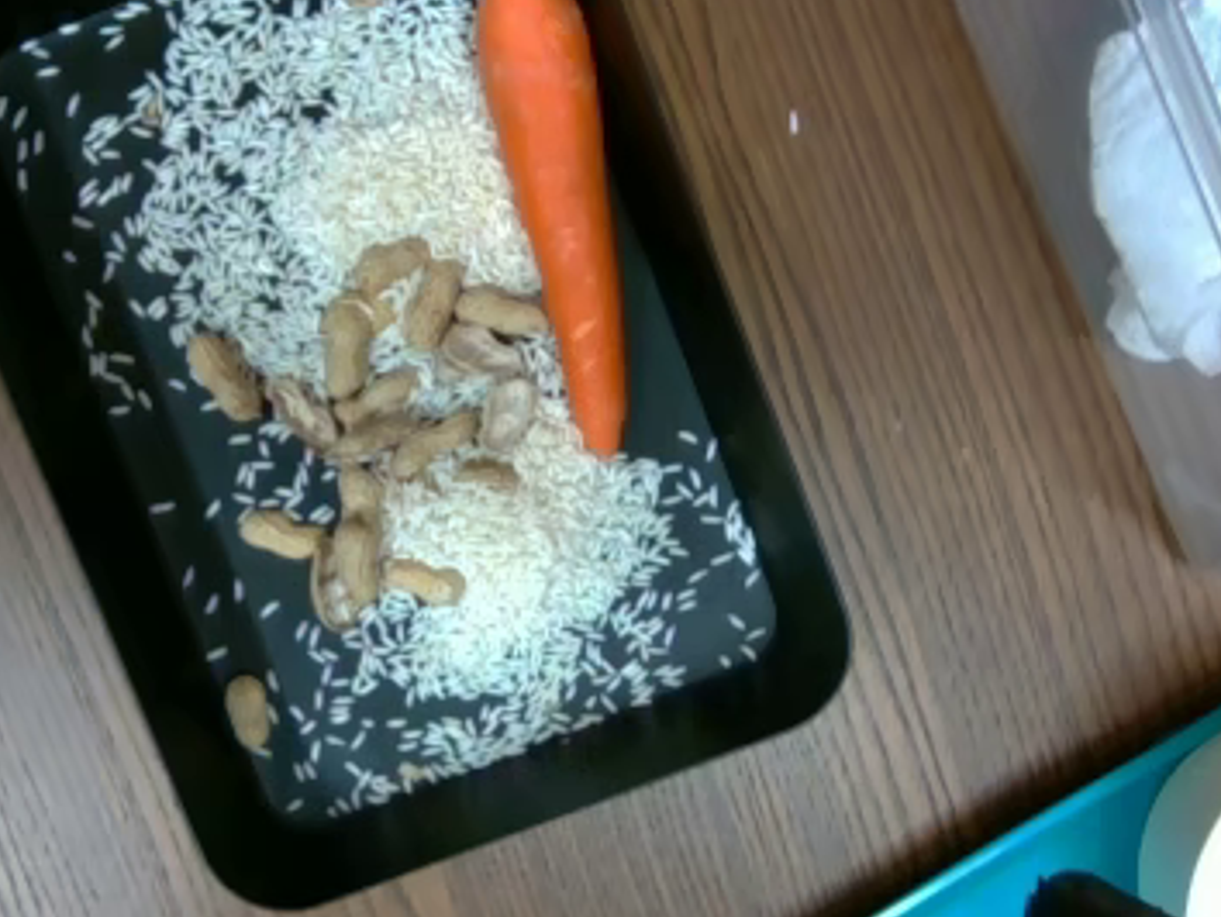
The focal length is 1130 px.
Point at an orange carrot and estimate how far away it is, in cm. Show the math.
Location: (536, 56)
Endpoints: (520, 219), (608, 202)
Size in pixels = sqrt((608 - 520)^2 + (219 - 202)^2) = 90 px
Physical size ≈ 2.4 cm
Depth = focal length * physical size / size in pixels = 1130 * 2.4 / 90 = 30.1 cm
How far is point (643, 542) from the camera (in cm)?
33.3
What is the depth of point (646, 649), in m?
0.337
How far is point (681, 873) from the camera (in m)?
0.345
